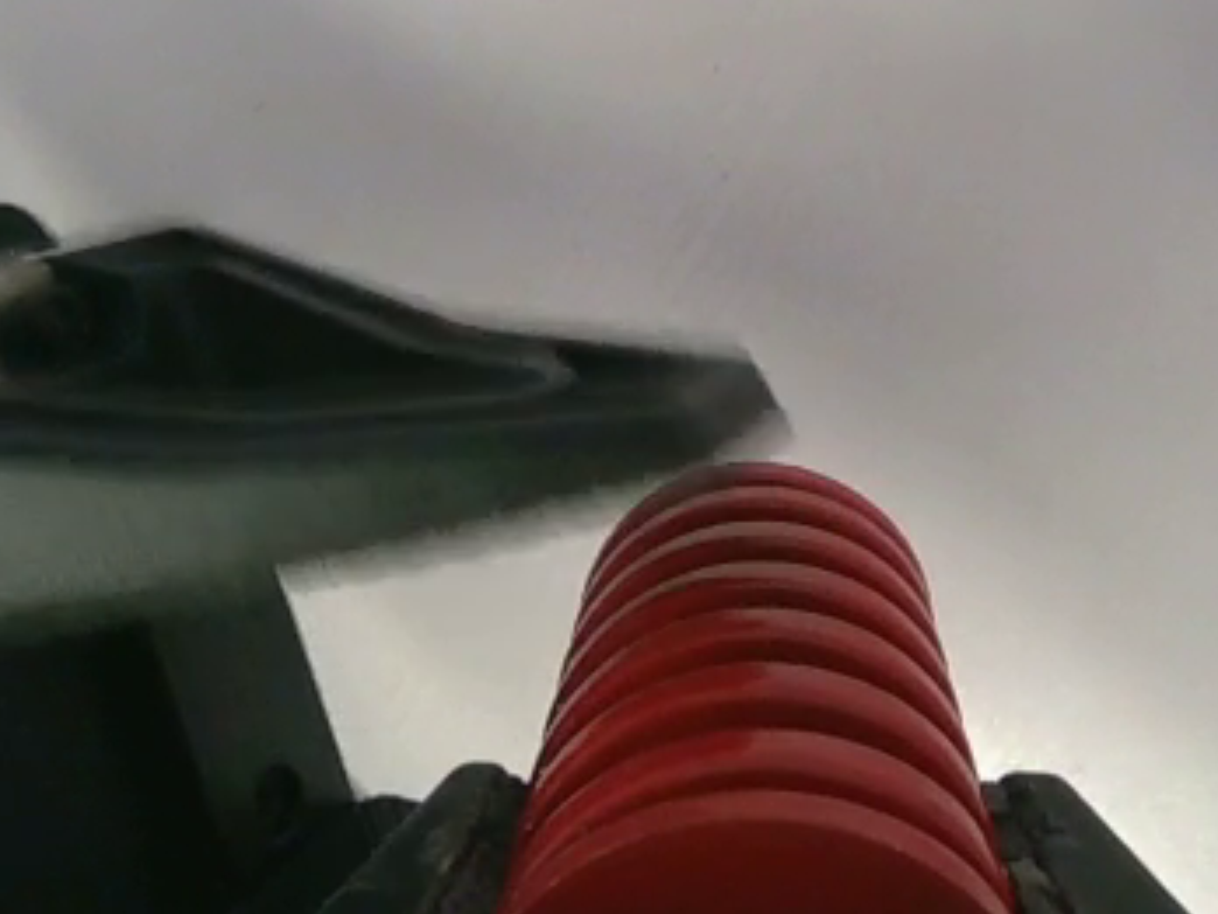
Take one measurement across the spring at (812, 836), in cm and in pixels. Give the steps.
Physical size: about 2.6 cm
Opposite edges: (519, 836), (995, 836)
Size in pixels = 995 - 519 = 476 px
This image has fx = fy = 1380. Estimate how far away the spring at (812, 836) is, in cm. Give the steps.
Depth = focal length * physical size / size in pixels = 1380 * 2.6 / 476 = 7.5 cm
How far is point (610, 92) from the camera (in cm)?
32.9
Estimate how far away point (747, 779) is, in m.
0.07
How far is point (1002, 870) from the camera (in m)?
0.07
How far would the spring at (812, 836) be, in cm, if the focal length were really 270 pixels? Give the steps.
Depth = focal length * physical size / size in pixels = 270 * 2.6 / 476 = 1.5 cm
